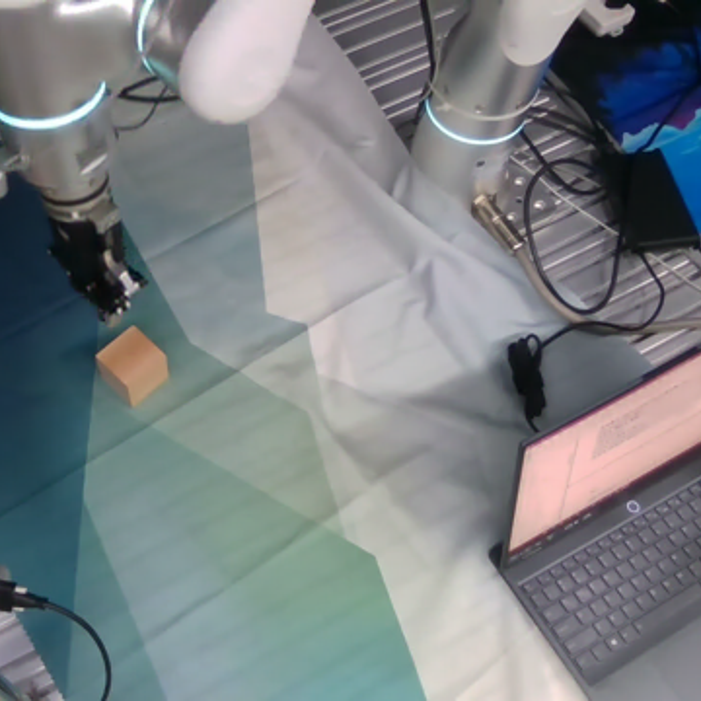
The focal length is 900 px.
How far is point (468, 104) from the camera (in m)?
1.034
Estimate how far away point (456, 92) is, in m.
1.032
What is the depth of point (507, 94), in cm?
101.3
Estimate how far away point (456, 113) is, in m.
1.055
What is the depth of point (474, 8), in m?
0.946
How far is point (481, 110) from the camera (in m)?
1.034
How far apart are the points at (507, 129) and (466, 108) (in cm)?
6.8
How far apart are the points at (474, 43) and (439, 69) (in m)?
0.075
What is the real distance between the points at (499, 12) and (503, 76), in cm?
9.4
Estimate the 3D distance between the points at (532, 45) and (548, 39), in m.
0.020
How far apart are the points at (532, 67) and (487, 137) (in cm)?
10.8
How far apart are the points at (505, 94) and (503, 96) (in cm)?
0.3
